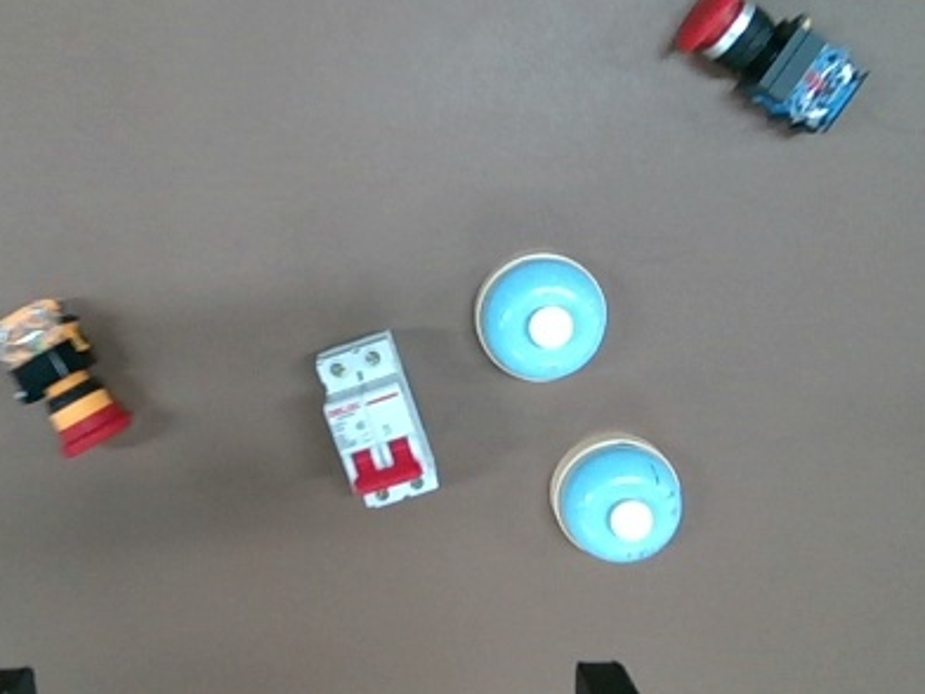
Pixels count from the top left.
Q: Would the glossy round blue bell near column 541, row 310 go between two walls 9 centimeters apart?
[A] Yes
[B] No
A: A
